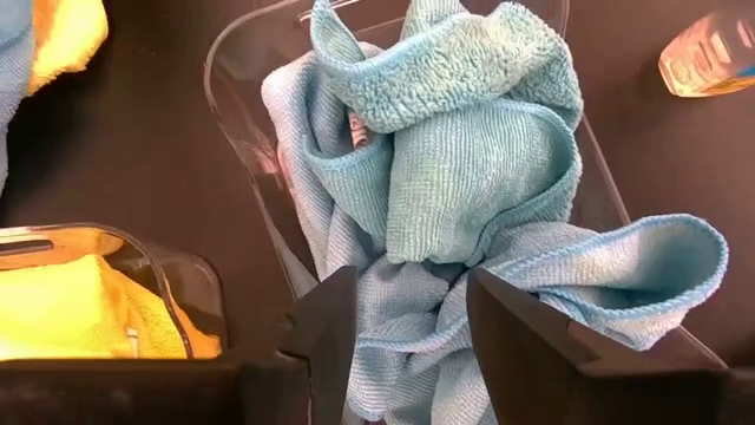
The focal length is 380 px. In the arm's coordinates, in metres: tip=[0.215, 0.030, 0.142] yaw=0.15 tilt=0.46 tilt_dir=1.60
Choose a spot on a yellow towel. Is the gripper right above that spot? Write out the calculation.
Yellow towel: at (69, 19)
Spot straight below the gripper: (380, 262)
Offset right in the picture ≈ -0.196 m
Offset up in the picture ≈ 0.149 m
Picture right, in the arm's axes = (cos(yaw), sin(yaw)) = (cos(0.15), sin(0.15)) = (0.989, 0.149)
Picture up, in the arm's axes = (-sin(yaw), cos(yaw)) = (-0.149, 0.989)
Move = offset right × picture right + offset up × picture up = -0.196 × (0.989, 0.149) + 0.149 × (-0.149, 0.989) = (-0.216, 0.118) m
Target = tip + move = (0.215, 0.030) + (-0.216, 0.118) = (-0.001, 0.148) m
Length of the move = √((-0.216)² + 0.118²) = 0.246 m
Lined up (within 0.02 m)? 0.246 ≥ 0.02, so no
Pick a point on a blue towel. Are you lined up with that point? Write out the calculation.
Blue towel: at (478, 65)
Spot straight below the gripper: (380, 262)
Offset right in the picture ≈ 0.026 m
Offset up in the picture ≈ 0.075 m
Picture right, in the arm's axes = (cos(yaw), sin(yaw)) = (cos(0.15), sin(0.15)) = (0.989, 0.149)
Picture up, in the arm's axes = (-sin(yaw), cos(yaw)) = (-0.149, 0.989)
Move = offset right × picture right + offset up × picture up = 0.026 × (0.989, 0.149) + 0.075 × (-0.149, 0.989) = (0.015, 0.078) m
Target = tip + move = (0.215, 0.030) + (0.015, 0.078) = (0.230, 0.108) m
Length of the move = √(0.015² + 0.078²) = 0.079 m
Lined up (within 0.02 m)? 0.079 ≥ 0.02, so no
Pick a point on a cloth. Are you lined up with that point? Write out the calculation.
Cloth: at (79, 313)
Spot straight below the gripper: (380, 262)
Offset right in the picture ≈ -0.148 m
Offset up in the picture ≈ -0.023 m
Picture right, in the arm's axes = (cos(yaw), sin(yaw)) = (cos(0.15), sin(0.15)) = (0.989, 0.149)
Picture up, in the arm's axes = (-sin(yaw), cos(yaw)) = (-0.149, 0.989)
Move = offset right × picture right + offset up × picture up = -0.148 × (0.989, 0.149) + (-0.023) × (-0.149, 0.989) = (-0.143, -0.045) m
Target = tip + move = (0.215, 0.030) + (-0.143, -0.045) = (0.072, -0.015) m
Length of the move = √((-0.143)² + (-0.045)²) = 0.150 m
Lined up (within 0.02 m)? 0.150 ≥ 0.02, so no
